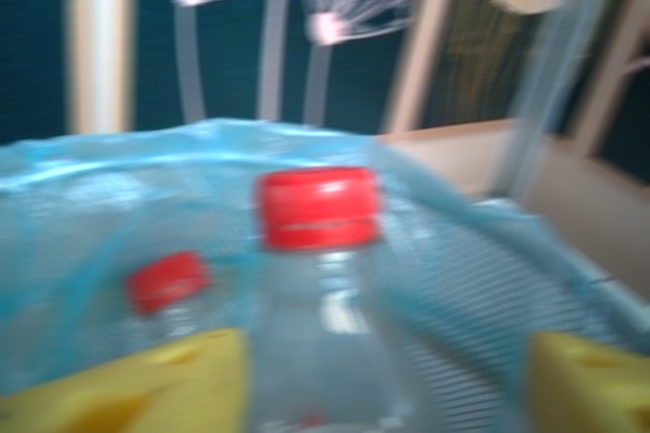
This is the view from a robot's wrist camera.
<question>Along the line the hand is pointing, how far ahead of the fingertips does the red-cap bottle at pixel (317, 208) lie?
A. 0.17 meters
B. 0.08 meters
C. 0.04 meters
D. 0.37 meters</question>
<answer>C. 0.04 meters</answer>
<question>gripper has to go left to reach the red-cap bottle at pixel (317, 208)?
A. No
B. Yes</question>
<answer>B. Yes</answer>
